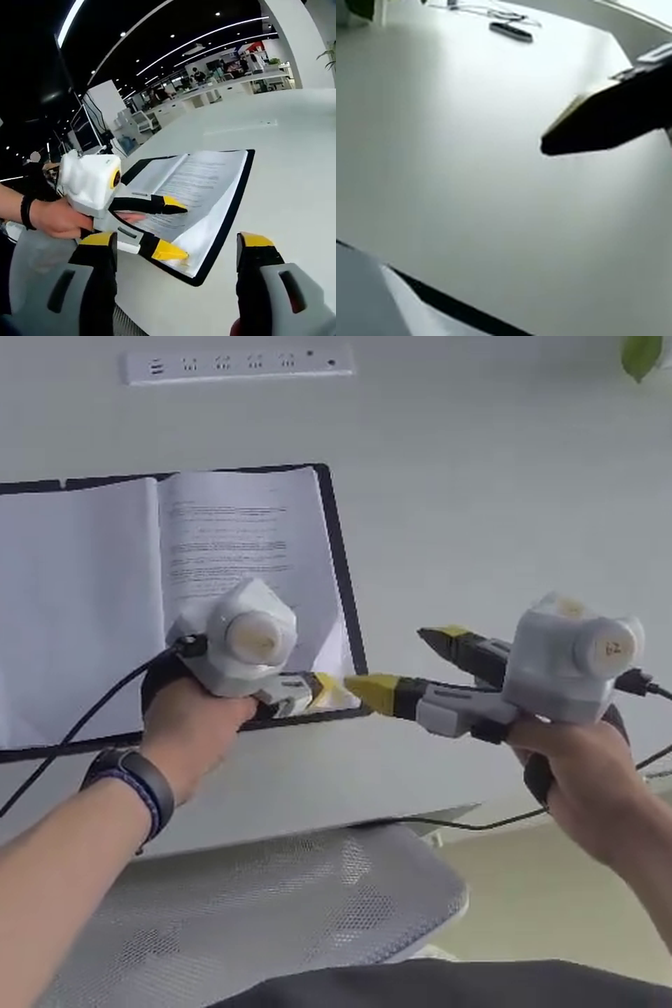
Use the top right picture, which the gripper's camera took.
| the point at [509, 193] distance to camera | 9.4 inches. |
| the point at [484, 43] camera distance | 24.5 inches. |
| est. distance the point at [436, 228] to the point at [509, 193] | 2.5 inches. |
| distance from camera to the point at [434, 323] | 5.2 inches. |
